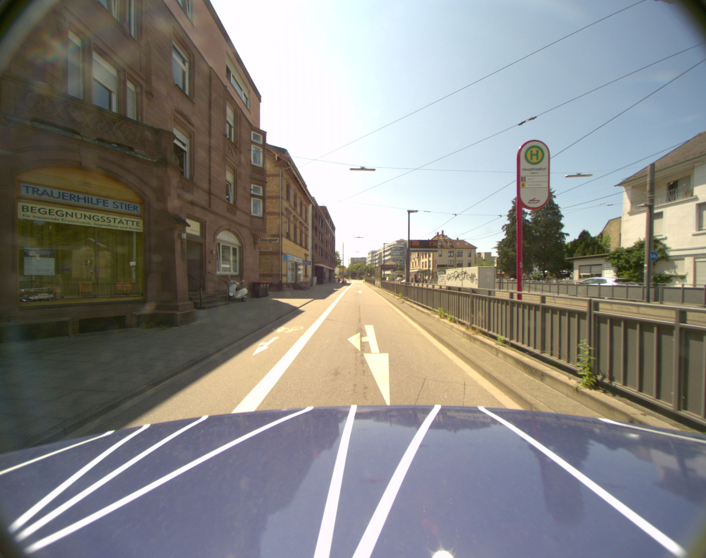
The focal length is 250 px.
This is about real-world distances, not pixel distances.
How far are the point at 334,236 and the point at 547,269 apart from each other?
1981 inches

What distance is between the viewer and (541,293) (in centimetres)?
1850

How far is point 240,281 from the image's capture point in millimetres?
15305

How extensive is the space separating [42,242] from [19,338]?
2241mm

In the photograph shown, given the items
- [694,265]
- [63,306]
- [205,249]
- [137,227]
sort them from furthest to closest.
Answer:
1. [694,265]
2. [205,249]
3. [137,227]
4. [63,306]

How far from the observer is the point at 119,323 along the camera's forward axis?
641cm

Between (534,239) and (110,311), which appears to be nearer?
(110,311)

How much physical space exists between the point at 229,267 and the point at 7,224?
30.5 ft

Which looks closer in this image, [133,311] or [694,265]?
[133,311]

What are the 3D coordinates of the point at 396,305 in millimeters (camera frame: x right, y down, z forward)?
(2222, 1208, 12970)

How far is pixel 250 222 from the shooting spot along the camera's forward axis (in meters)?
16.3

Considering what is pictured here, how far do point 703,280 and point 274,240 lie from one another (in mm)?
33477

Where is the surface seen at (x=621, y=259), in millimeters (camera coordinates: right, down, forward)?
(24553, -2024, 22774)

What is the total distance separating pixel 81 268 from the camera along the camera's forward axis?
20.8ft

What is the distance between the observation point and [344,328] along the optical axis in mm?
7905

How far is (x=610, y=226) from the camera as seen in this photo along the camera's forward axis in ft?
151

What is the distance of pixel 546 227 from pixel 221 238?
162ft

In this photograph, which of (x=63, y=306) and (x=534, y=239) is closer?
(x=63, y=306)

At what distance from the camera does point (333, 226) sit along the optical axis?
70.9m

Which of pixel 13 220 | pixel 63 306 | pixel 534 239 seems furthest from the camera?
pixel 534 239

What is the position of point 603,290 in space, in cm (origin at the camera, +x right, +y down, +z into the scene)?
(1390, 49, 1385)

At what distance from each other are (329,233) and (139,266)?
5520cm

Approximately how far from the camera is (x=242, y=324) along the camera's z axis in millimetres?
8319
